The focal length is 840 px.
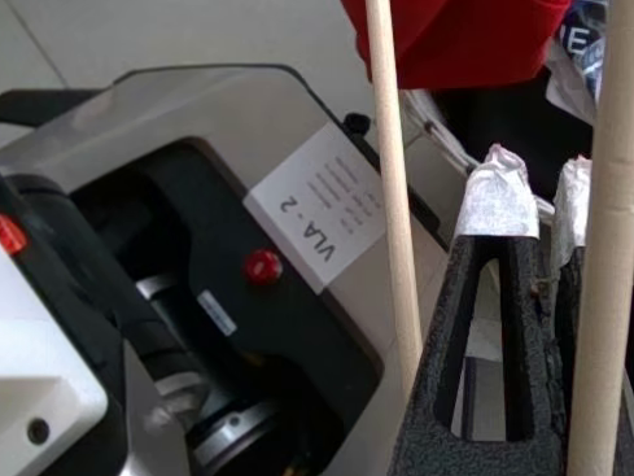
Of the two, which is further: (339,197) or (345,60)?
(345,60)

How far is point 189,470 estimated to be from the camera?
1.304 ft

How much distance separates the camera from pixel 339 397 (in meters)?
0.664

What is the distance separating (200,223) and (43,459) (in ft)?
1.175

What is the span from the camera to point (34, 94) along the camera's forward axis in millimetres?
812

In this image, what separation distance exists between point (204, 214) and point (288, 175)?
0.080 m

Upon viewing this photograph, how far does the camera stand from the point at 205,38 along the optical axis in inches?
40.78

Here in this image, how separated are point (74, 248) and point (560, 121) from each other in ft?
1.068

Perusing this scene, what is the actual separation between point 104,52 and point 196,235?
1.448 ft

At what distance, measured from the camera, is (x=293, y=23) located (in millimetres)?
1008

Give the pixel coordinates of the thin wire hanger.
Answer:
(617,136)

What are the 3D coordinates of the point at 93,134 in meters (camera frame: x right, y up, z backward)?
(-0.188, 0.091, -0.765)

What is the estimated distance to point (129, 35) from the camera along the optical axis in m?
1.064

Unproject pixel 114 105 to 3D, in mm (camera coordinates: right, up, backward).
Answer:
(-172, 118, -772)

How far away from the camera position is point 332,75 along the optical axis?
38.79 inches

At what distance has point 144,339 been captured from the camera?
1.600 ft
